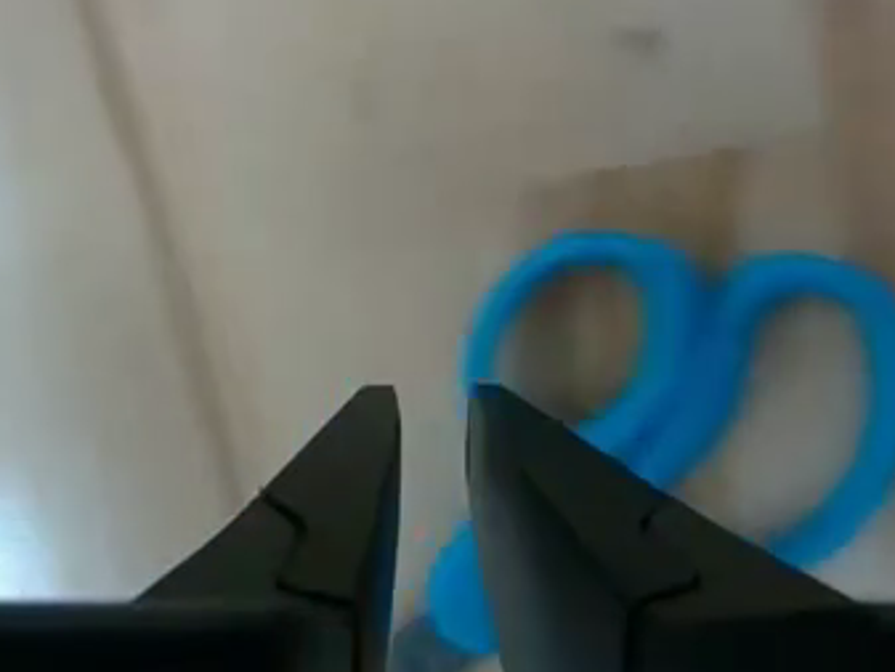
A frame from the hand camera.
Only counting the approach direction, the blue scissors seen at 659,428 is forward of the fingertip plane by 7 mm.
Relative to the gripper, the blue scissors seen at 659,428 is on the right.
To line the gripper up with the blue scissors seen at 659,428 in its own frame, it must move 5 mm down.
